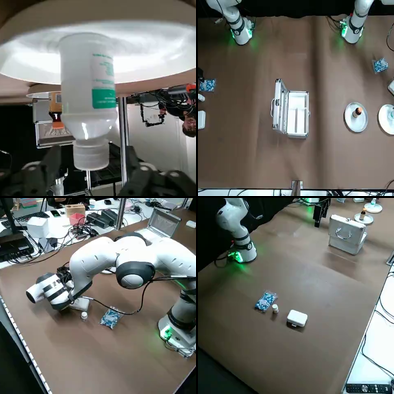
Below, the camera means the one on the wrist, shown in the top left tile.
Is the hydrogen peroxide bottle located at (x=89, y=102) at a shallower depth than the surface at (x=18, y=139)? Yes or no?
yes
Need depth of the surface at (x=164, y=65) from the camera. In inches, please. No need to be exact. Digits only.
7
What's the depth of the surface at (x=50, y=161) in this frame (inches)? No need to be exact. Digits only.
5
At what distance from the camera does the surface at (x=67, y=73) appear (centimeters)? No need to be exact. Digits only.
12
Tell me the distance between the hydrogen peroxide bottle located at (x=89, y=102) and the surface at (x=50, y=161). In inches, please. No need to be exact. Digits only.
2
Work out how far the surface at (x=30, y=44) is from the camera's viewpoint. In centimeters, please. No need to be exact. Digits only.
12
